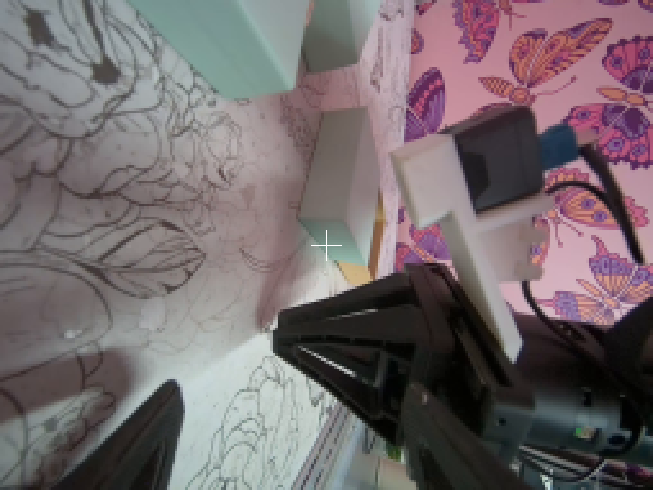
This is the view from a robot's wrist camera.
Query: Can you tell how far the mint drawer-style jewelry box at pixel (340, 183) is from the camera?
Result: Roughly 20.0 cm
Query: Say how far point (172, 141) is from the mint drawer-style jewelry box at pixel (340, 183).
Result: Roughly 12.3 cm
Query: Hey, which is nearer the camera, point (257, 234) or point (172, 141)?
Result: Point (172, 141)
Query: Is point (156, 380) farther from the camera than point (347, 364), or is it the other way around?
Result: Point (347, 364)
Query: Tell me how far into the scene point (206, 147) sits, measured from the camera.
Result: Roughly 11.4 cm
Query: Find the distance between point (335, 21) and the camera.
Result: Roughly 16.7 cm
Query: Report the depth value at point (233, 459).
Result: Roughly 15.3 cm
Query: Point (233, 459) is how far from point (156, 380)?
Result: Roughly 8.4 cm
